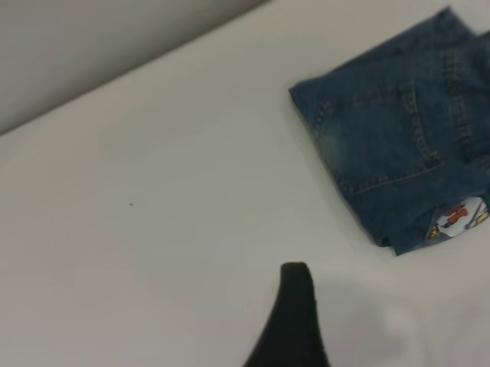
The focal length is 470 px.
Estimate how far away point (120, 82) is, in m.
0.643
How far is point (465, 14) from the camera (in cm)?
62.1
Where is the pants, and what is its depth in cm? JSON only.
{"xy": [398, 152], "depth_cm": 53.1}
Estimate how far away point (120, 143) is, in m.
0.613
